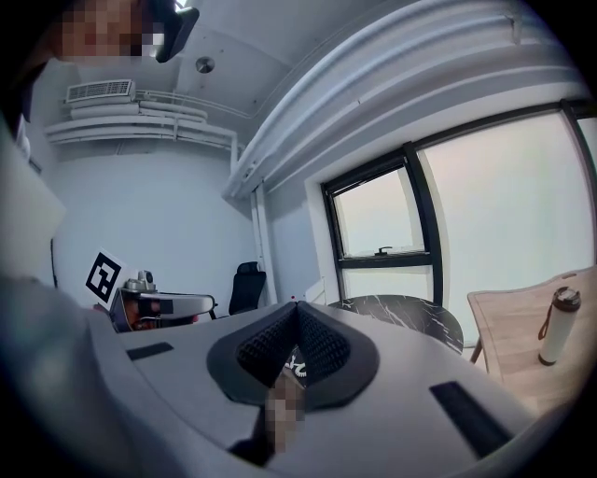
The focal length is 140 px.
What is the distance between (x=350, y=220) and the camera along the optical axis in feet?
4.651

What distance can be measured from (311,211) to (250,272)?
1.076 m

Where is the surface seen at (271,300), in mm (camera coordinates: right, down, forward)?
(-342, 781, 1610)

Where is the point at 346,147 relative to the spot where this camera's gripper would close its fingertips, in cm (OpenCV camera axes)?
(37.5, -75.0, 87.7)

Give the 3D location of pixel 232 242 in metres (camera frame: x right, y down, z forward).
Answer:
(-0.925, 0.088, 1.829)

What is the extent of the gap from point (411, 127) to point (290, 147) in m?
0.925

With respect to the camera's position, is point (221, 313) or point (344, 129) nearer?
point (344, 129)

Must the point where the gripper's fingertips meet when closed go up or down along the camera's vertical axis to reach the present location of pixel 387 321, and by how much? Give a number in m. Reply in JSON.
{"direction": "down", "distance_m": 0.367}

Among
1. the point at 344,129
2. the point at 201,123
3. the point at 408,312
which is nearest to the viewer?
the point at 408,312

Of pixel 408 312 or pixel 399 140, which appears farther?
pixel 399 140

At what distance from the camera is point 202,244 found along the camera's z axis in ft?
5.180

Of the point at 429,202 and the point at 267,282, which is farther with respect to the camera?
the point at 267,282

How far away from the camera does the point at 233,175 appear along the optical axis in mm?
1387

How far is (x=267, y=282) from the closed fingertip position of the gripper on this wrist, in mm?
1652

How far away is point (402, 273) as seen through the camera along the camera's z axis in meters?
1.032

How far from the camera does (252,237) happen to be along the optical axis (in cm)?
202.2

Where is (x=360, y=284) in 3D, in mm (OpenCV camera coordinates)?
(622, 498, 1345)

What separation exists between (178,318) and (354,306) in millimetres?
920

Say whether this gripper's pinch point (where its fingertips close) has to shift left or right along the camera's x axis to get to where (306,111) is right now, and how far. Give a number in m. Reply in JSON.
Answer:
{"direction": "right", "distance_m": 0.051}

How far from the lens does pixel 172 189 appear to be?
4.563 ft

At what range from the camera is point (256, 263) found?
1.707 meters

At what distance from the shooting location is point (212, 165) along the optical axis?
1767mm

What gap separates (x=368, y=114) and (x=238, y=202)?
1895mm

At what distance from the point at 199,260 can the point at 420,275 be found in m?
2.299

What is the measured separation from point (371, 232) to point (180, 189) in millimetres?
2317

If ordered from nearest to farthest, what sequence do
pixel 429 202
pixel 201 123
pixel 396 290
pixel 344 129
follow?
pixel 429 202
pixel 344 129
pixel 396 290
pixel 201 123

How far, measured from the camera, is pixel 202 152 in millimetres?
1678
